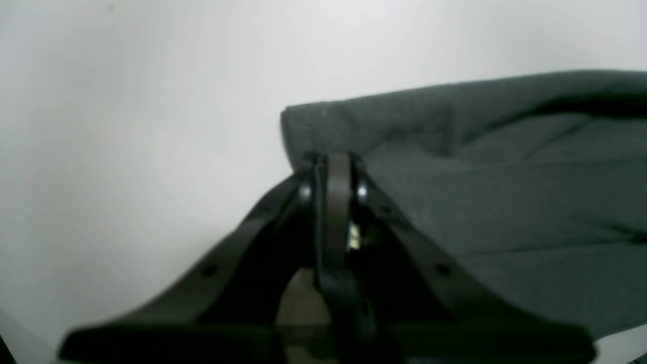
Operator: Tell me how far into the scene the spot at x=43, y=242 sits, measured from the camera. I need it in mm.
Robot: Depth: 135mm.
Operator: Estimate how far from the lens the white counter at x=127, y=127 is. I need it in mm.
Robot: Estimated at 122mm.
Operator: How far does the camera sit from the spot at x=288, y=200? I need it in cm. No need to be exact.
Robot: The depth is 9cm.
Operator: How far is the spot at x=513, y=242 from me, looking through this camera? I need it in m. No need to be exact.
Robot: About 0.14m.
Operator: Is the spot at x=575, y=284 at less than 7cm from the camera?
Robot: No
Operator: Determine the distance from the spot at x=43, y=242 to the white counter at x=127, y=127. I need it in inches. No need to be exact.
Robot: roughly 3in
